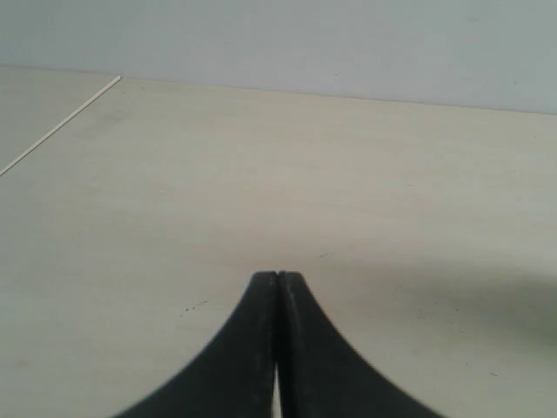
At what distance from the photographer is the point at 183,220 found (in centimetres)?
41.2

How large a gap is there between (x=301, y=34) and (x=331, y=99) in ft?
0.34

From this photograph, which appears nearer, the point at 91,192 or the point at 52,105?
the point at 91,192

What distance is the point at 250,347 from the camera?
79 mm

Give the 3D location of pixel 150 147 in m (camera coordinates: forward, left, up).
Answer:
(0.523, 0.154, 0.051)

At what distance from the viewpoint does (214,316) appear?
32.2 cm

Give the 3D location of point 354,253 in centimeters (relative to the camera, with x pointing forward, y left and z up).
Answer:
(38.0, -6.9, -5.7)

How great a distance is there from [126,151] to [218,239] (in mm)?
198

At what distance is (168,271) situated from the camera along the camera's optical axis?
1.176 ft

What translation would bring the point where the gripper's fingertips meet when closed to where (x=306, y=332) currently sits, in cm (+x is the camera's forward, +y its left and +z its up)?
(-3.5, -0.4, 0.4)

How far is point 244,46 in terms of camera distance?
0.64 meters

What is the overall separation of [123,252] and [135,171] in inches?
5.16

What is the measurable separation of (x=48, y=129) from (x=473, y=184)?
52.0 centimetres

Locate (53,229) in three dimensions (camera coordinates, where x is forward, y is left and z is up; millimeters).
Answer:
(398, 206, -37)

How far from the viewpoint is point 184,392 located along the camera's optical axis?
64mm

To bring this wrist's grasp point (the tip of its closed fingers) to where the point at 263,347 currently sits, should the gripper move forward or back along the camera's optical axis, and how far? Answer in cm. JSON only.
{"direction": "back", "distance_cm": 4.0}

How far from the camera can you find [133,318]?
12.59 inches

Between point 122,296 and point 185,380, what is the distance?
294 millimetres

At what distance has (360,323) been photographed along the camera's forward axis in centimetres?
32.1

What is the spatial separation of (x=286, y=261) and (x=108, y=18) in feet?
1.63

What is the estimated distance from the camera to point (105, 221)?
1.339ft

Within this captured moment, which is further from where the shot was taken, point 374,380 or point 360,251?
point 360,251

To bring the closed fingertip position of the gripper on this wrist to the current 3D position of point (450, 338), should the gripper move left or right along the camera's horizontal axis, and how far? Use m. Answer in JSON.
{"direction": "right", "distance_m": 0.124}

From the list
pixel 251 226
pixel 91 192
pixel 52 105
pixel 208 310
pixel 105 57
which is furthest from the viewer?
pixel 105 57

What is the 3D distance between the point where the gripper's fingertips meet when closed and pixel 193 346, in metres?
0.21

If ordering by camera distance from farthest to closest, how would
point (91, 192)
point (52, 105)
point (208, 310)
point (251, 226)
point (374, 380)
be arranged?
point (52, 105), point (91, 192), point (251, 226), point (208, 310), point (374, 380)

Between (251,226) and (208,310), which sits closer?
(208,310)
